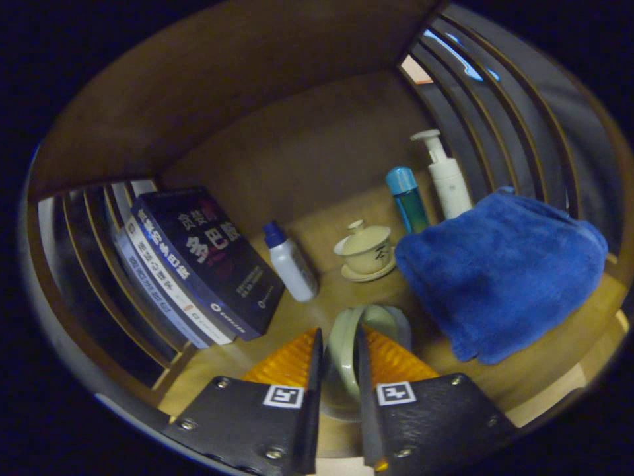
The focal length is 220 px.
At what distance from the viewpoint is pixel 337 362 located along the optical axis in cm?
10.4

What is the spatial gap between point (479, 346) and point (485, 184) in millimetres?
268

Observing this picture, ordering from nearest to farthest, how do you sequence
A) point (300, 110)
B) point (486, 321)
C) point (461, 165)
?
1. point (486, 321)
2. point (461, 165)
3. point (300, 110)

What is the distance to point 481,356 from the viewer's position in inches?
3.34

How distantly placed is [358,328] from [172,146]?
1.475ft

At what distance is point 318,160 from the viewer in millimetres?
336

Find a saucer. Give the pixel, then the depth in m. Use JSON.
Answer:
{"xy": [364, 277], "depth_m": 0.266}

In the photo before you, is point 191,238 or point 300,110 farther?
point 300,110

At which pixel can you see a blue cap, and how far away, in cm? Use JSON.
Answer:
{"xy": [273, 234], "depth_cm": 29.0}

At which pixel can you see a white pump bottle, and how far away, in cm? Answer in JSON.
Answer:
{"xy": [447, 175], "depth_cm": 24.3}

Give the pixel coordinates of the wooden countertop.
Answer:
[539, 371]

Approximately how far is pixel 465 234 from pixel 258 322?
270 mm

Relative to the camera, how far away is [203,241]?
277mm

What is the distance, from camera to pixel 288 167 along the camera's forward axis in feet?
1.124

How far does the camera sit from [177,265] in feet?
0.741

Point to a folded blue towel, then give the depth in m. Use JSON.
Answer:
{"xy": [500, 277], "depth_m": 0.097}

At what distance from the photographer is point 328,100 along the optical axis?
0.989ft

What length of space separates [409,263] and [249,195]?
0.954ft

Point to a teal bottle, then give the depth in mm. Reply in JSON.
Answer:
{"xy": [407, 199], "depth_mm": 250}

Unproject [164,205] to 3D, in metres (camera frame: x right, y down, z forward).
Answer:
(-0.211, -0.053, 0.240)

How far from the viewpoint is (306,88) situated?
297 millimetres

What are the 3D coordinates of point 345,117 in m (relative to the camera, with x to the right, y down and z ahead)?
(0.042, -0.234, 0.310)
